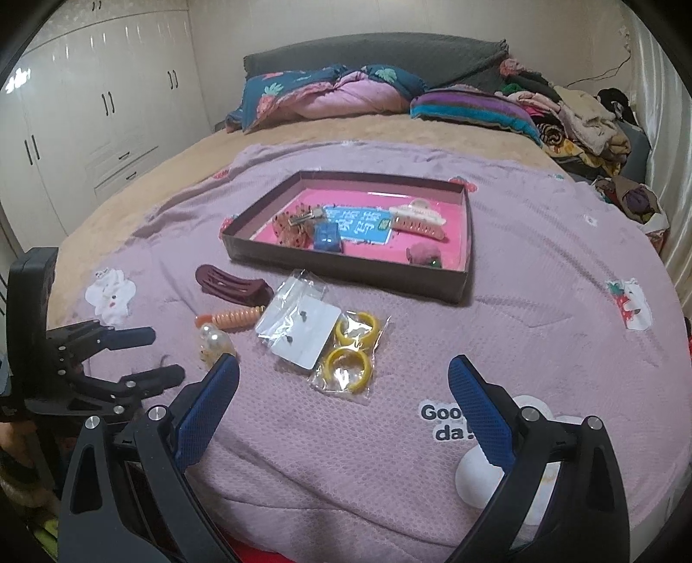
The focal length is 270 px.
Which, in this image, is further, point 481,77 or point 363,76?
point 481,77

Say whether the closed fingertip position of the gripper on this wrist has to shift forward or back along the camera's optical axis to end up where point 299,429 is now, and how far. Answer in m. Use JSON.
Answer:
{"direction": "forward", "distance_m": 0.051}

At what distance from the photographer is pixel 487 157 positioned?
0.594m

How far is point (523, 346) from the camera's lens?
0.655 ft

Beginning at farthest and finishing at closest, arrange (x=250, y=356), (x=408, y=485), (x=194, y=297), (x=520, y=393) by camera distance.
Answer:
(x=194, y=297)
(x=250, y=356)
(x=520, y=393)
(x=408, y=485)

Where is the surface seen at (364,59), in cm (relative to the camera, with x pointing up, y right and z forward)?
(169.9, 16.0, 146.0)

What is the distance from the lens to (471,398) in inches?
3.40

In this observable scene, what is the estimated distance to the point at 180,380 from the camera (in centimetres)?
16.7

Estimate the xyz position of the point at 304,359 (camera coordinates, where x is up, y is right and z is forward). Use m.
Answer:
(-0.062, -0.032, 0.213)

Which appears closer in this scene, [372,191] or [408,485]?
[408,485]

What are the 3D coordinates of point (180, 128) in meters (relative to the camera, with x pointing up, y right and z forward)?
(1.577, -1.655, 1.965)

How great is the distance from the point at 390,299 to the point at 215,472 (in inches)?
9.07

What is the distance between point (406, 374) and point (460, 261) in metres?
0.158

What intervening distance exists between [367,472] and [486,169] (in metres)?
0.611

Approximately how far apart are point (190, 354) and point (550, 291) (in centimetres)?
40.1

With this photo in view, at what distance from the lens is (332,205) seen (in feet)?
1.379

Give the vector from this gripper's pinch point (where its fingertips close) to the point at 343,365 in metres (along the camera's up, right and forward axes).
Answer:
(-0.030, -0.001, 0.085)

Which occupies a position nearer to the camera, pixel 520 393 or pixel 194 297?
pixel 520 393

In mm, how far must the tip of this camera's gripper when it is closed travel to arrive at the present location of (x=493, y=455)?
84

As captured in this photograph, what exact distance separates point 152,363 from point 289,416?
17.4cm

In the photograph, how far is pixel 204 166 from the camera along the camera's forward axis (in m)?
0.807

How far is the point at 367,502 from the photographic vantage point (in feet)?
0.443

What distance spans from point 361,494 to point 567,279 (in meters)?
0.323

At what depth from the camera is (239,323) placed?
0.251m

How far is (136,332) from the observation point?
0.627 ft

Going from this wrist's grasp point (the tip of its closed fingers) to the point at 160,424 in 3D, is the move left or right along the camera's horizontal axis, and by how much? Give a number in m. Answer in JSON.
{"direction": "left", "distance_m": 0.056}

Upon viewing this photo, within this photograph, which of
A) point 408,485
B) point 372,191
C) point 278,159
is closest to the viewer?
point 408,485
